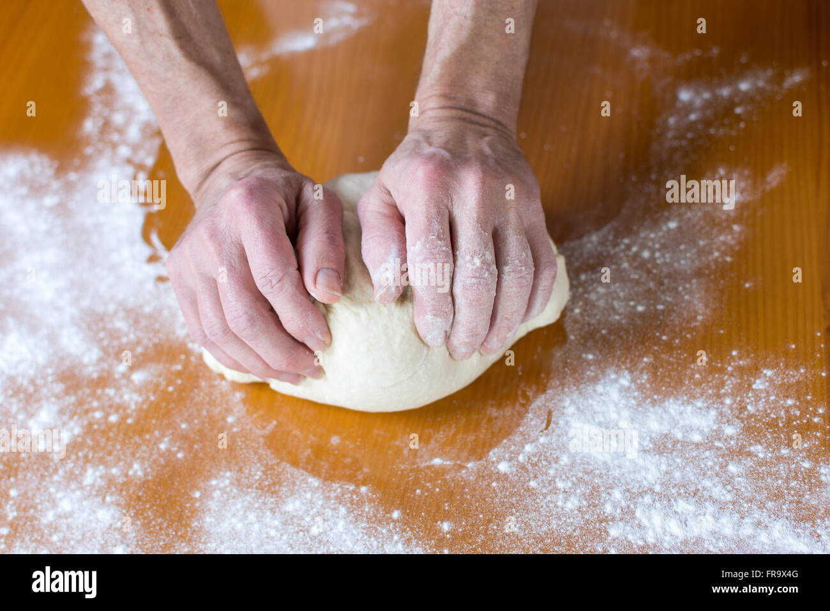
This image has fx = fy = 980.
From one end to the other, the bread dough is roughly 9.8 in.
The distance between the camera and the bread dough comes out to 26.5 in.
